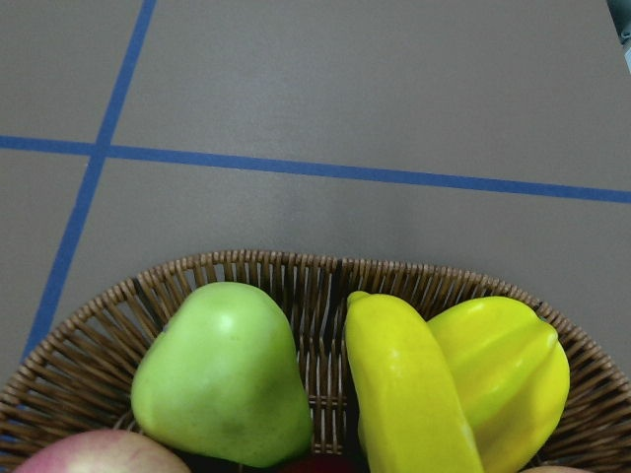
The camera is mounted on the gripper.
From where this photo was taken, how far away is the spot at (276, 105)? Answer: 33.0 centimeters.
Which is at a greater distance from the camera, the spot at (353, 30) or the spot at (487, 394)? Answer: The spot at (353, 30).
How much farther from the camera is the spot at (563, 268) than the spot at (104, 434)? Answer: 11.9 centimeters.
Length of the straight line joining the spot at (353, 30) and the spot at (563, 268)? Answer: 24.1 centimeters.
